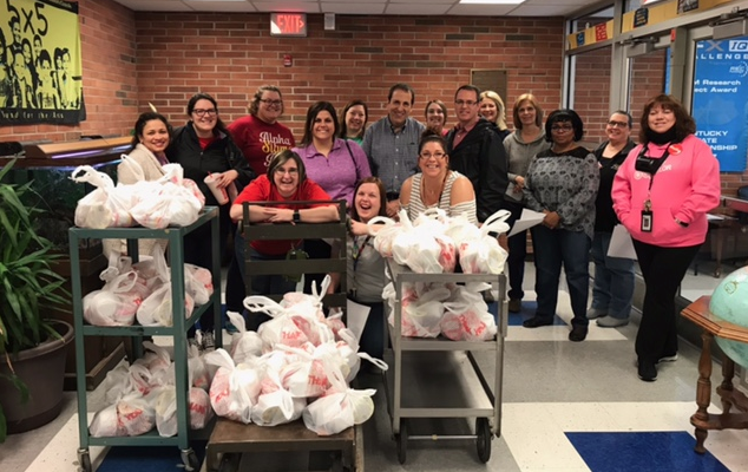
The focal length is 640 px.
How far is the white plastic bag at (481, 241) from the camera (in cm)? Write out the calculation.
Endpoints: (499, 210), (498, 274)
Physical span ≈ 23.8 cm
Span in pixels = √((499 − 498)² + (274 − 210)²) = 64 px
Depth = focal length × physical span / span in pixels = 640 × 23.8 / 64 = 238.0 cm
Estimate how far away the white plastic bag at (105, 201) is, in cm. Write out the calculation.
Endpoints: (90, 166), (90, 229)
Physical span ≈ 22.5 cm
Span in pixels = 229 − 166 = 63 px
Depth = focal length × physical span / span in pixels = 640 × 22.5 / 63 = 228.6 cm
